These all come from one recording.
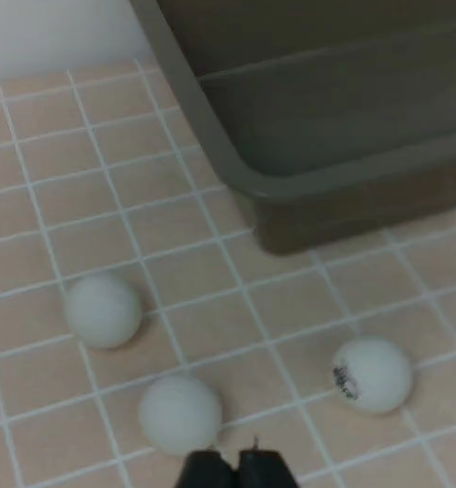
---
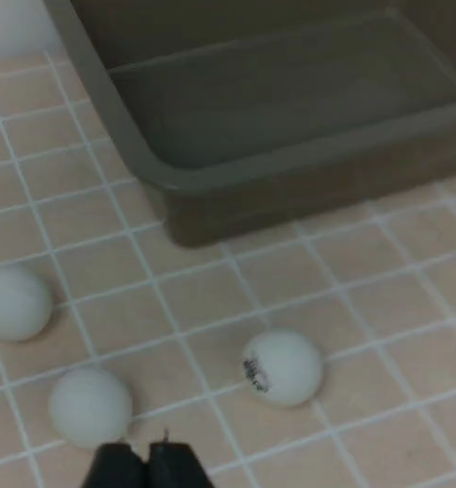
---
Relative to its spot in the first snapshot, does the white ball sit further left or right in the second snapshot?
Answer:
Left
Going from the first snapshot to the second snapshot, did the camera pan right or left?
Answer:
Right
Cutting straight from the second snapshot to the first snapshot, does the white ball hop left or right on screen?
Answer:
Right
